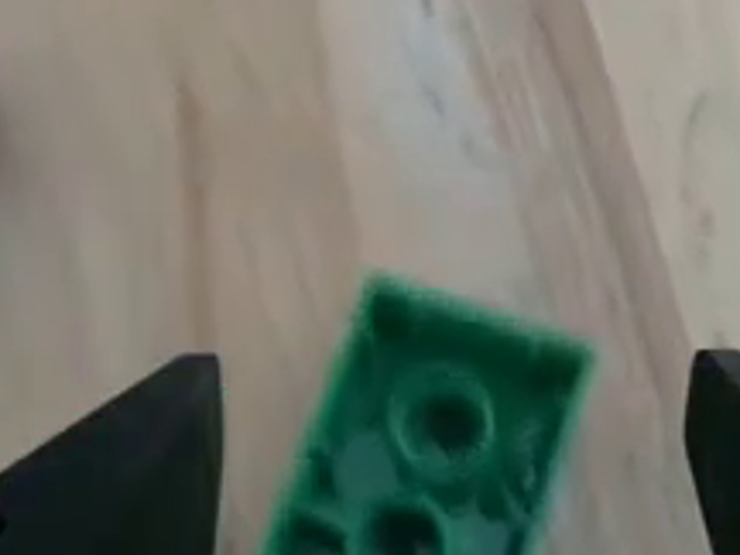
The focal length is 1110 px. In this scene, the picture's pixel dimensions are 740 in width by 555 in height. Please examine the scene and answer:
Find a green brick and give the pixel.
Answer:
(392, 549)

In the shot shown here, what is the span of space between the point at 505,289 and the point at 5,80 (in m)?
0.094

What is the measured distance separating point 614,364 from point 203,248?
66mm

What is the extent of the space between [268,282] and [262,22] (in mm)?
50

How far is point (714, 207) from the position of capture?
0.176m

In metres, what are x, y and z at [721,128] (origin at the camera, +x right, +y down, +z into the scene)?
(0.057, -0.025, 0.182)

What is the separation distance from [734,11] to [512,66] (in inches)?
1.59

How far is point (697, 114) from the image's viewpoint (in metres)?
0.183

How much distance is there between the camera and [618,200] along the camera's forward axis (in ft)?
0.582

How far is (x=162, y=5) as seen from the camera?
0.196 metres

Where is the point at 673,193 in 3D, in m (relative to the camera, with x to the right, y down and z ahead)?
(0.048, -0.014, 0.178)

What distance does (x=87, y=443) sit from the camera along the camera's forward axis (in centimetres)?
8.3

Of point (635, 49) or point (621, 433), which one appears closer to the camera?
point (621, 433)

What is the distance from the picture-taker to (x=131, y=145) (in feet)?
0.606

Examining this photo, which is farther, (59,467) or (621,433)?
(621,433)

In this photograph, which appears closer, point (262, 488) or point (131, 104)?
point (262, 488)

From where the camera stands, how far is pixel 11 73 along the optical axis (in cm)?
19.1

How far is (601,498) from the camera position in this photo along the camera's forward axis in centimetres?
15.9
